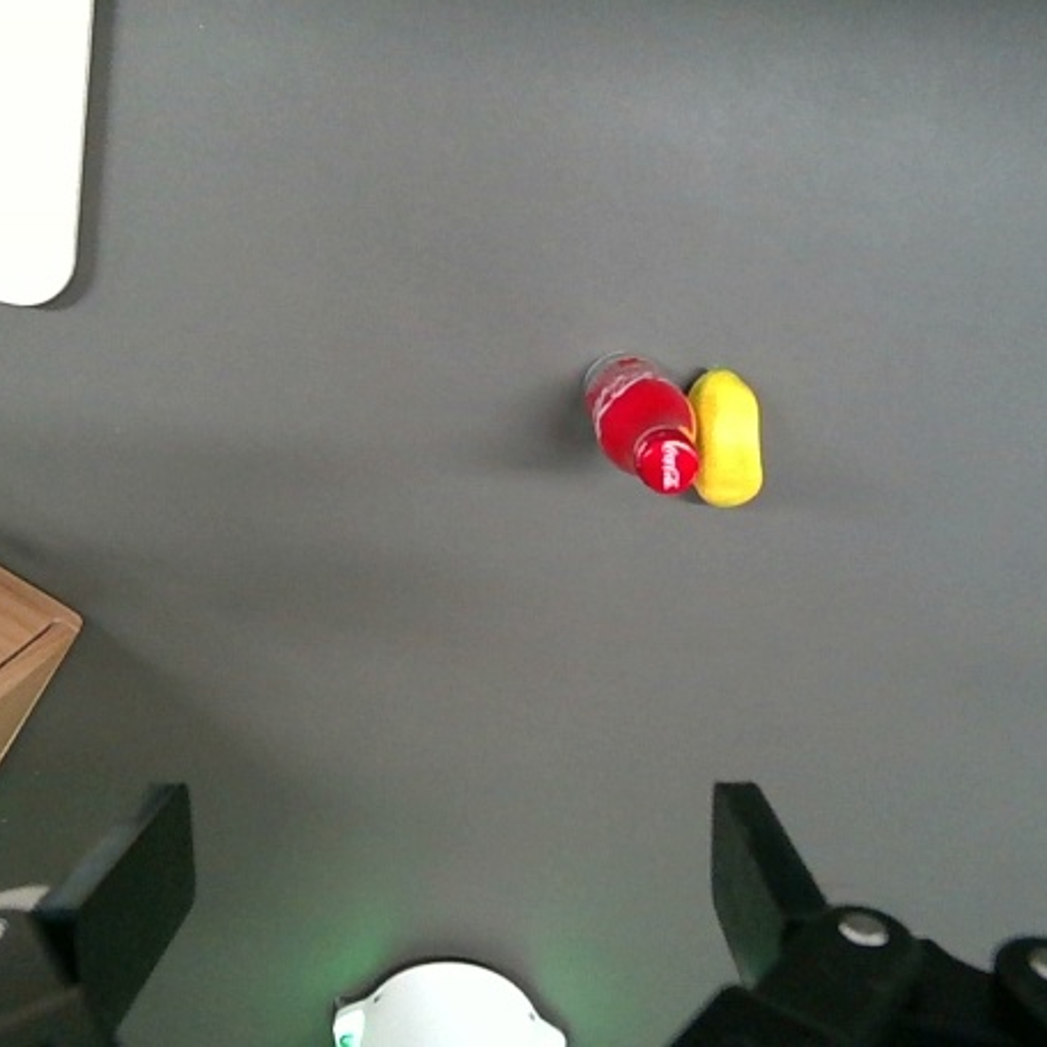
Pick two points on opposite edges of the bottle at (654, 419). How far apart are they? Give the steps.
Physical size ≈ 4.9 cm
Endpoints: (597, 439), (691, 408)
Size in the image = √((691 − 597)² + (439 − 408)²) = 99 px
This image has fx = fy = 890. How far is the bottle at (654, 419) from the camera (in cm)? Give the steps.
Distance = focal length × physical size / size in the image = 890 × 4.9 / 99 = 44.1 cm
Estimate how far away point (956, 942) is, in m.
0.686
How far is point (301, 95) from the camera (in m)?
0.513
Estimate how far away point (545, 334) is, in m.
0.552
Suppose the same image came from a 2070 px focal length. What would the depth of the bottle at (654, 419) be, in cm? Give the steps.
Distance = focal length × physical size / size in the image = 2070 × 4.9 / 99 = 102.5 cm
